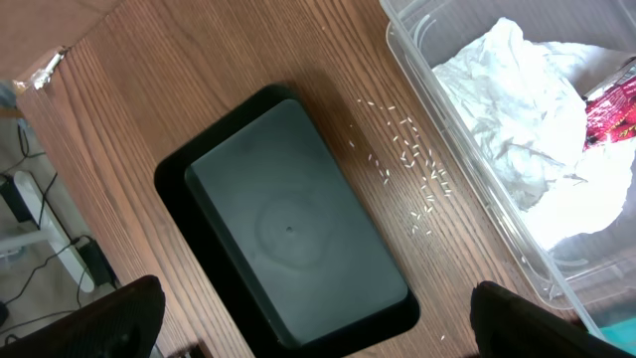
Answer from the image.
Prompt: the depth at pixel (276, 102)?
A: 4.5 inches B: 7.8 inches C: 13.6 inches
Response: C

Prompt: For the log: distance between pixel (325, 289) and pixel (276, 102)?
A: 8.4 inches B: 12.6 inches
Response: A

Prompt: Note to self: check how much farther pixel (417, 329) is from the camera than pixel (490, 156).
A: 2.4 inches B: 4.0 inches
Response: B

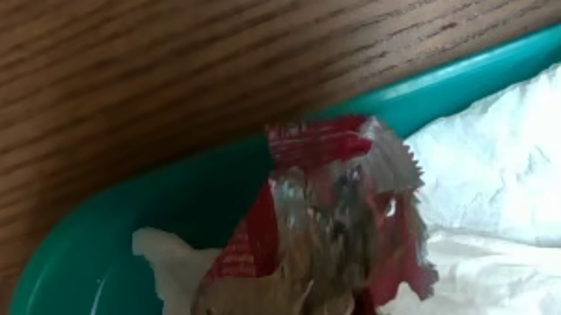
Prompt: the depth at pixel (68, 127)?
A: 3.0 inches B: 1.6 inches C: 5.9 inches D: 11.6 inches
Response: C

Prompt: For the log: distance between pixel (258, 66) and pixel (68, 127)?
A: 5.0 inches B: 8.0 inches C: 2.0 inches D: 3.1 inches
Response: C

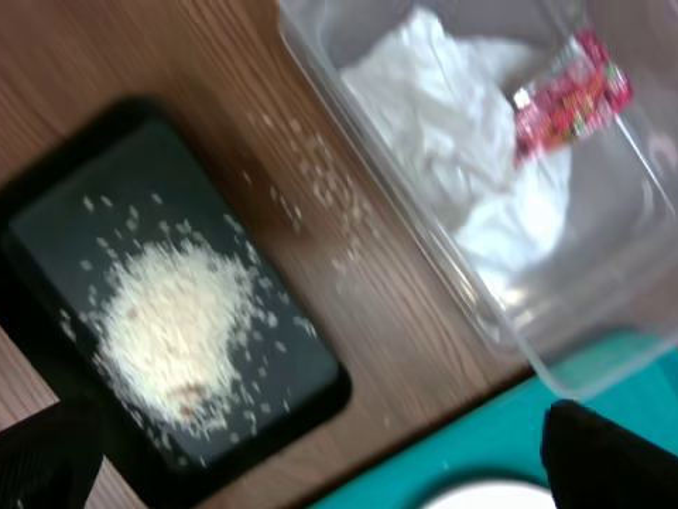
Prompt: the depth at pixel (382, 323)?
A: 37.1 inches B: 14.5 inches C: 23.2 inches D: 9.1 inches
Response: B

Prompt: For the log: distance between pixel (194, 136) and pixel (671, 92)?
A: 9.0 inches B: 14.3 inches
Response: B

